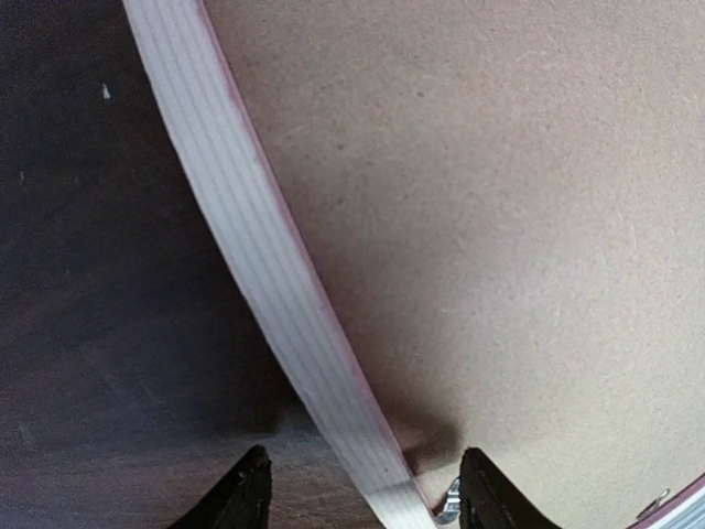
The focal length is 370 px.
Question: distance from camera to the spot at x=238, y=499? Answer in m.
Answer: 0.068

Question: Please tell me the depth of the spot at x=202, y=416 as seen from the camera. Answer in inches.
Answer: 3.9

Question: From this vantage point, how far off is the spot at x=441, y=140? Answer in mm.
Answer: 72

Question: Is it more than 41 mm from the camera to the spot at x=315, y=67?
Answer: Yes.

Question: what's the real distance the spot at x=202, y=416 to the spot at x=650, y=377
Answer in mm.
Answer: 147

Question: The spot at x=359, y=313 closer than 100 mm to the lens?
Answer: Yes.

